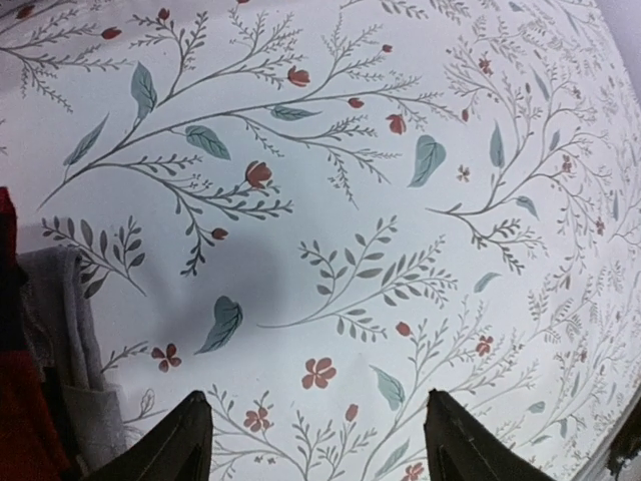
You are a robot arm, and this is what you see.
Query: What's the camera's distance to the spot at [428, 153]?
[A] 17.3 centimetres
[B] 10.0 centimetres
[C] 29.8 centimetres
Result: [A] 17.3 centimetres
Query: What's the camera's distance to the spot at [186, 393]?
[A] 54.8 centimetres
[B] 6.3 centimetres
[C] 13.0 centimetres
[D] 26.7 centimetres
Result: [C] 13.0 centimetres
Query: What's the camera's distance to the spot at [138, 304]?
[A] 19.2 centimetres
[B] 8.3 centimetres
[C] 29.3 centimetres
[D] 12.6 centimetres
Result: [D] 12.6 centimetres
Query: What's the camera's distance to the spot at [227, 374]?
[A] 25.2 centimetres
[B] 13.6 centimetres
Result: [B] 13.6 centimetres
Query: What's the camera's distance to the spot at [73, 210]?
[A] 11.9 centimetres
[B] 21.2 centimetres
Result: [A] 11.9 centimetres
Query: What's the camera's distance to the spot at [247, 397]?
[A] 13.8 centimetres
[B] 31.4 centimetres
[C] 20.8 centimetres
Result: [A] 13.8 centimetres
